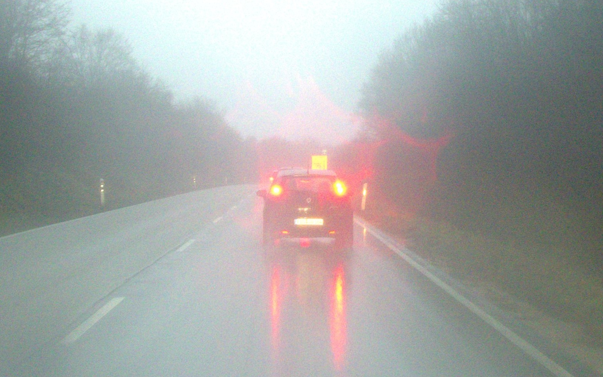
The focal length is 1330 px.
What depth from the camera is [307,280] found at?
2341cm

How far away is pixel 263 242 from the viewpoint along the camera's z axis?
23.5m

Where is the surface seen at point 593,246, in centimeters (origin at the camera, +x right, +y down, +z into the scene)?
(683, 135, 3119)

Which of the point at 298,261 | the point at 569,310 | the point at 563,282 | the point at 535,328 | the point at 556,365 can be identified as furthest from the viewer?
the point at 298,261

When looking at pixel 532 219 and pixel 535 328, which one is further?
pixel 532 219

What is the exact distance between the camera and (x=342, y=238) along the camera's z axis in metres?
23.5

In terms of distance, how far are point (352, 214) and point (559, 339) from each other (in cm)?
1114

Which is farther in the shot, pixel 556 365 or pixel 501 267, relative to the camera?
pixel 501 267

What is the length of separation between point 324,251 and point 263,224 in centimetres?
117

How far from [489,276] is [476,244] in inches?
247

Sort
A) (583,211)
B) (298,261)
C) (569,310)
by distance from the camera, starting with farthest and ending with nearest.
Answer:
(583,211) > (298,261) > (569,310)

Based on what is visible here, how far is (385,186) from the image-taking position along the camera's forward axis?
4741 centimetres

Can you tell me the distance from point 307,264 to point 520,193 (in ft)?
38.7

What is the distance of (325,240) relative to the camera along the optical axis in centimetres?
2338

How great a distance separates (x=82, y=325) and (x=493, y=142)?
35398 millimetres

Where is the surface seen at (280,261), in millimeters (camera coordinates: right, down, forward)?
(-360, 1277, 23446)

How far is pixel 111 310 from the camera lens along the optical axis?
45.2 feet

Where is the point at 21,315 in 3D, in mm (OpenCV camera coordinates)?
(-2786, 1256, 13235)

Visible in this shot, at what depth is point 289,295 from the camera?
925 inches

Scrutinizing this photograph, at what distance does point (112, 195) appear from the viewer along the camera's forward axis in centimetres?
4676

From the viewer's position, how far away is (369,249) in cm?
2343

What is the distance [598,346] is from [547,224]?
22064 mm
